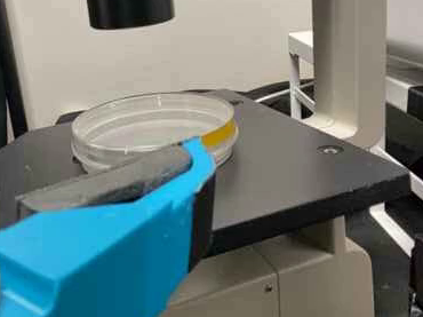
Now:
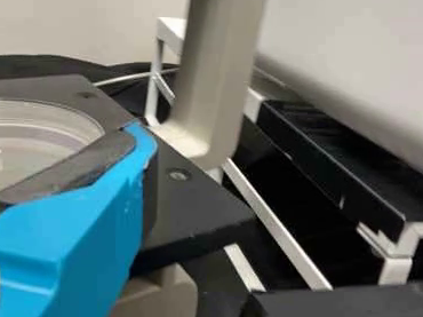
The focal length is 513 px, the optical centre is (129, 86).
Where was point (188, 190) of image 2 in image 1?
[339, 159]
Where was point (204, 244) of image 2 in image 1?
[360, 198]
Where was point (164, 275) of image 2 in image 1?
[333, 244]
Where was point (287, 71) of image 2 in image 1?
out of view
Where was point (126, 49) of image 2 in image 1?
[264, 73]
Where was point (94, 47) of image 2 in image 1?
[232, 76]
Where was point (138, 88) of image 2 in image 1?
[284, 108]
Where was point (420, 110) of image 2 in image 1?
out of view
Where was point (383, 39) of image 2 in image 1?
out of view
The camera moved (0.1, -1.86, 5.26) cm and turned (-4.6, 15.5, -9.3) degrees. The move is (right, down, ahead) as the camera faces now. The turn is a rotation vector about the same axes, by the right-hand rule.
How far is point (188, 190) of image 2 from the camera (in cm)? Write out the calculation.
Match in image 1: (339, 159)
Lens distortion: small
Corrected for the turn = (339, 159) rotated by (4.6, -15.5, 9.3) degrees = (179, 134)
Shift in y = 134 − 190 = -56 px
Pixels from centre = 134 − 86 = 48 px
Depth = (focal length × move down − pixels from centre × move ahead) ÷ shift = (513 × (-1.86) − 48 × 5.26) ÷ (-56) = (-954.18 − 252.48) ÷ (-56) = -1206.66 ÷ (-56) = 21.5 cm
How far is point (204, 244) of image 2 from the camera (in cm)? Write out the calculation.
Match in image 1: (360, 198)
Lens distortion: small
Corrected for the turn = (360, 198) rotated by (4.6, -15.5, 9.3) degrees = (191, 171)
Shift in y = 171 − 244 = -73 px
Pixels from centre = 171 − 86 = 85 px
Depth = (focal length × move down − pixels from centre × move ahead) ÷ shift = (513 × (-1.86) − 85 × 5.26) ÷ (-73) = (-954.18 − 447.1) ÷ (-73) = -1401.28 ÷ (-73) = 19.2 cm
